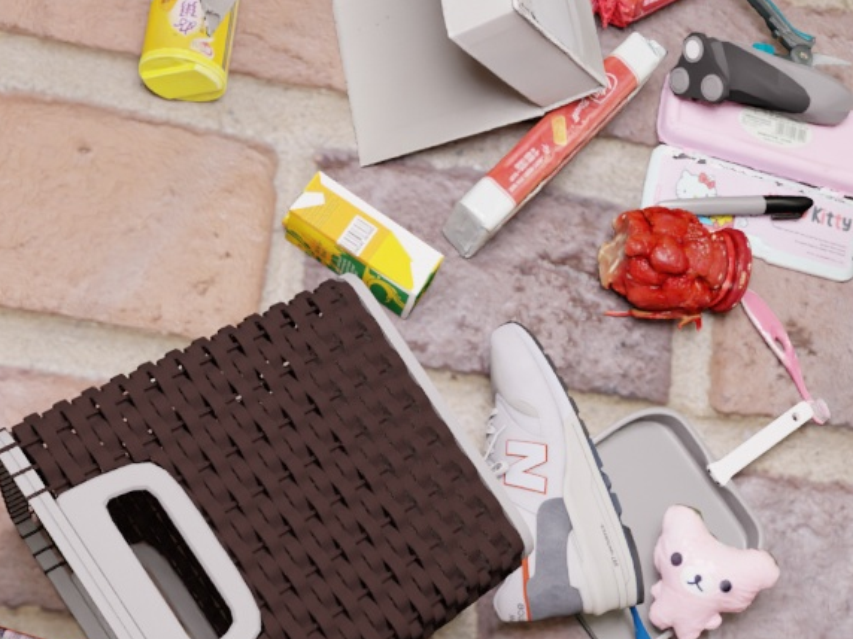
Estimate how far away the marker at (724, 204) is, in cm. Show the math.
Edges: (653, 205), (813, 205)
Actual size parallel to the image plane ≈ 13.3 cm
Size in pixels = 813 − 653 = 160 px
Focal length ≈ 1370 px
Distance from the camera = focal length × actual size / size in pixels = 1370 × 13.3 / 160 = 113.9 cm
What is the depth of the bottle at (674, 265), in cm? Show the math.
Edges: (597, 265), (751, 265)
Actual size parallel to the image plane ≈ 12.5 cm
Size in pixels = 751 − 597 = 154 px
Distance from the camera = focal length × actual size / size in pixels = 1370 × 12.5 / 154 = 111.2 cm
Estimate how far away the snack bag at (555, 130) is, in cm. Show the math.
Edges: (451, 244), (654, 41)
Actual size parallel to the image plane ≈ 23.4 cm
Size in pixels = √((654 − 451)² + (244 − 41)²) = 287 px
Distance from the camera = focal length × actual size / size in pixels = 1370 × 23.4 / 287 = 111.7 cm
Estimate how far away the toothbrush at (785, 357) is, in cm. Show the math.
Edges: (746, 290), (828, 421)
Actual size parallel to the image plane ≈ 13.0 cm
Size in pixels = √((828 − 746)² + (421 − 290)²) = 155 px
Distance from the camera = focal length × actual size / size in pixels = 1370 × 13.0 / 155 = 114.9 cm
